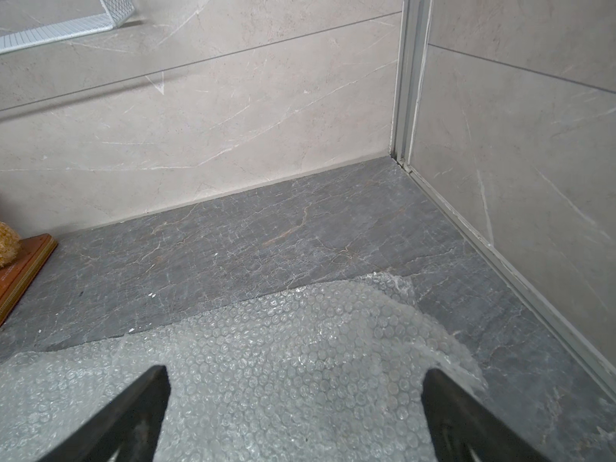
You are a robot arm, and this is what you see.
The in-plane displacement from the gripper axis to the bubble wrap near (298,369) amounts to 0.5 centimeters left and 16.3 centimeters down.
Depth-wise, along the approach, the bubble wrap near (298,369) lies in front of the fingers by 12.7 centimeters.
